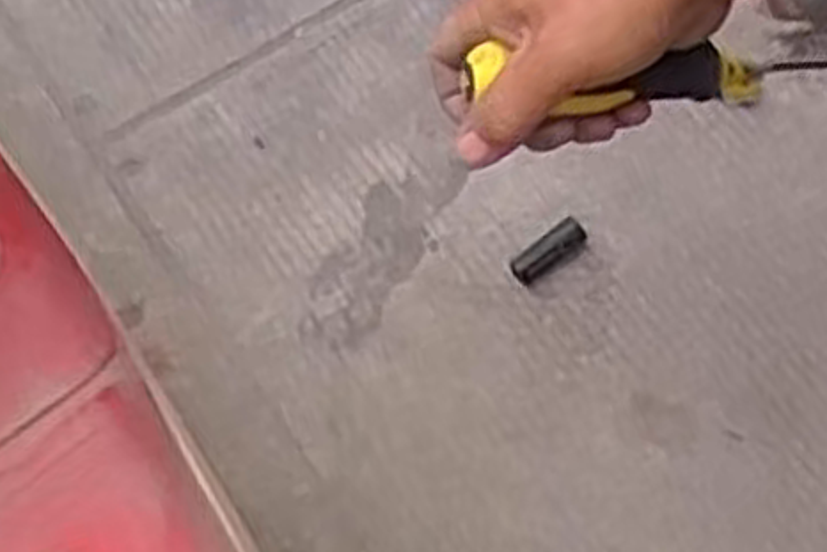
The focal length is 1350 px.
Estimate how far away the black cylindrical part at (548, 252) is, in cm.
75.0
